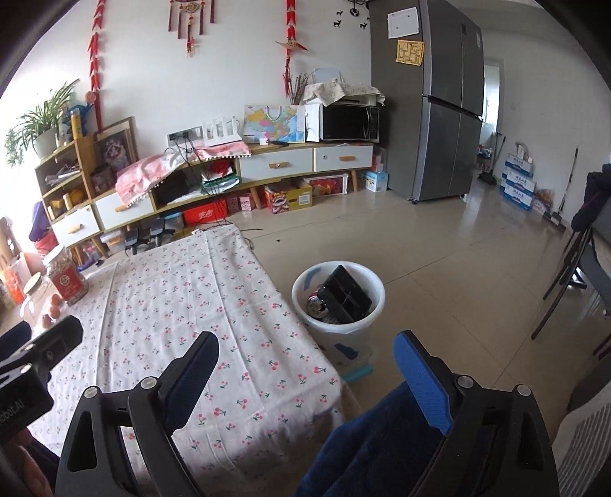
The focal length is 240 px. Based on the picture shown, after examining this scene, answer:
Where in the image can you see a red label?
(67, 281)

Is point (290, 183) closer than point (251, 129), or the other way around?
point (251, 129)

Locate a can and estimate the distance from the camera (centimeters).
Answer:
[316,306], 48.0 centimeters

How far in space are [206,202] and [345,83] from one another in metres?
1.16

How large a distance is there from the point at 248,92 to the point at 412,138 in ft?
3.84

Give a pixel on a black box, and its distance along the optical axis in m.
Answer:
(345, 294), 0.480 m

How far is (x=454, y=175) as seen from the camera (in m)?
1.57

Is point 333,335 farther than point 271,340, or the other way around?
point 333,335

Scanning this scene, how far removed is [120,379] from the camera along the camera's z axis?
0.922ft

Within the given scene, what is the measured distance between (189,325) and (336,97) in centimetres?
143.0

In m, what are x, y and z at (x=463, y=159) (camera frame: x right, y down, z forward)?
(1.312, -0.926, 1.509)

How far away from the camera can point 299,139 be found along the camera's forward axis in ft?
4.72

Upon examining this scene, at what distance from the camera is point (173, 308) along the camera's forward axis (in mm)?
421

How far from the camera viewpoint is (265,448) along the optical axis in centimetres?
24.1

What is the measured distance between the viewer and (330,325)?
40.5 cm

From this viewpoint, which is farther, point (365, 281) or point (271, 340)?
point (365, 281)

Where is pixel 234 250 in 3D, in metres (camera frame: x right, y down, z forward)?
(-0.185, -0.047, 0.579)

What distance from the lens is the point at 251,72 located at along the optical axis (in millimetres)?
1120

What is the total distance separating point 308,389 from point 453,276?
0.97m

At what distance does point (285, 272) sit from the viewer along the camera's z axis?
39.87 inches
